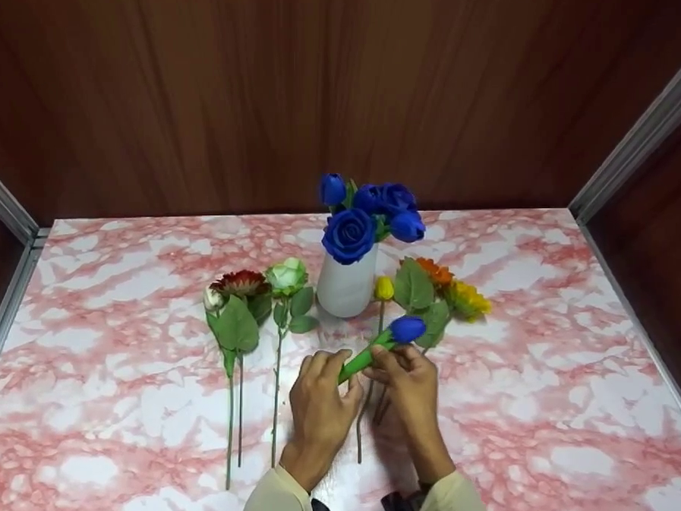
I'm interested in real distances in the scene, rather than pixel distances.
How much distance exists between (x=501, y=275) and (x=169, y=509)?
683mm

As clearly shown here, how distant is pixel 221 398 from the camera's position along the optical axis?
2.027 ft

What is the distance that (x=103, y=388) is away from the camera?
0.604 m

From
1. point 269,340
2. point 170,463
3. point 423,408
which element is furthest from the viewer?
point 269,340

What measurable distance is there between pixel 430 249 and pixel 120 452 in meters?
0.650

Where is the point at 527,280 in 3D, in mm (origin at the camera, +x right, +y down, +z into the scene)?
(344, 46, 809)

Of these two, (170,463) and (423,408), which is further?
(170,463)

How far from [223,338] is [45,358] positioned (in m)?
0.311

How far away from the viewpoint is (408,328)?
0.532 m

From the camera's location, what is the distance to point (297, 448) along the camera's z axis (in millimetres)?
465

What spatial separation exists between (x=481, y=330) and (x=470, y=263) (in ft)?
0.462

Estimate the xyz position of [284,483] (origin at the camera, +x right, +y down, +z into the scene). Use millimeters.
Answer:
(-63, 254, 442)

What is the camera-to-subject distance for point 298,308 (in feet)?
2.353

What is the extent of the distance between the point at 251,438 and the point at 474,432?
1.099 ft

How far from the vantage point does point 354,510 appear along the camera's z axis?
0.558 metres

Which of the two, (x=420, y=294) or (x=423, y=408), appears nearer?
(x=423, y=408)

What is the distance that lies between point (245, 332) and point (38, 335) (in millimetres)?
376

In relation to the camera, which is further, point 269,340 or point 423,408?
point 269,340

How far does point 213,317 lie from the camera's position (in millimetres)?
672

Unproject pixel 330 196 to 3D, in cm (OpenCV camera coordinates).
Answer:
(-1.3, -7.2, 49.3)

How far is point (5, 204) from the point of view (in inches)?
27.50

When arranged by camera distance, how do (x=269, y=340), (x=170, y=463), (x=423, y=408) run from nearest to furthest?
(x=423, y=408)
(x=170, y=463)
(x=269, y=340)

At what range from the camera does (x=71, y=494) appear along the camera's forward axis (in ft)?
1.691
